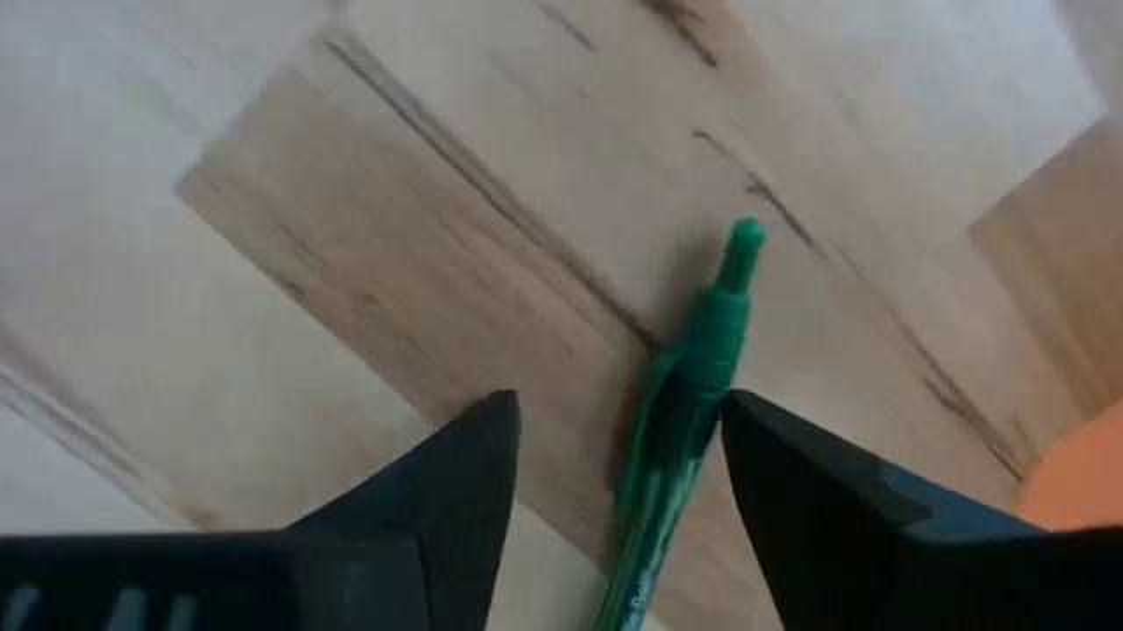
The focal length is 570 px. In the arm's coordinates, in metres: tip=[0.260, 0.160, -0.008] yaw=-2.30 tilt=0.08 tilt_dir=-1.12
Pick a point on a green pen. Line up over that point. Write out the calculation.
Green pen: at (688, 382)
Spot straight below the gripper: (626, 410)
Gap right in the picture ≈ 0.010 m
Gap up in the picture ≈ 0.008 m
Picture right, in the arm's axes = (cos(yaw), sin(yaw)) = (cos(-2.30), sin(-2.30)) = (-0.666, -0.746)
Picture up, in the arm's axes = (-sin(yaw), cos(yaw)) = (0.746, -0.666)
Move = gap right * picture right + gap up * picture up = 0.010 * (-0.666, -0.746) + 0.008 * (0.746, -0.666) = (-0.001, -0.013) m
Target = tip + move = (0.260, 0.160) + (-0.001, -0.013) = (0.259, 0.147) m
Distance to move = sqrt((-0.001)^2 + (-0.013)^2) = 0.013 m
Lined up to begin with (within 0.02 m)? 0.013 < 0.02, so yes
